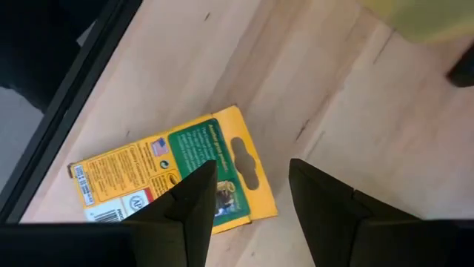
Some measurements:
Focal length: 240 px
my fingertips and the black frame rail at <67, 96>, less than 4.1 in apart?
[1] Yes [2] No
2
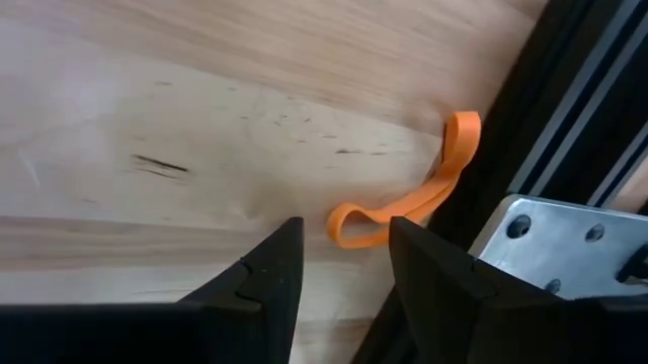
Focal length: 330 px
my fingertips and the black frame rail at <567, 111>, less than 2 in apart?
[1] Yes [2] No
2
